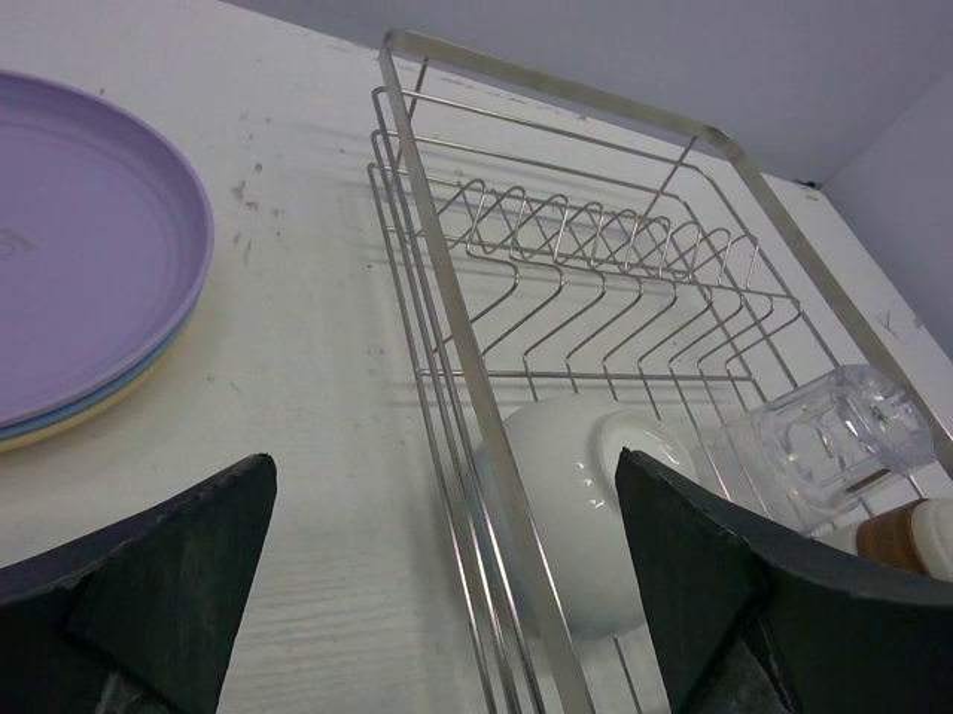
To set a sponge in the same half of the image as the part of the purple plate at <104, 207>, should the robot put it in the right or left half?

Left

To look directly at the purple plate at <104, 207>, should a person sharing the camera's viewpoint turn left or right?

Left

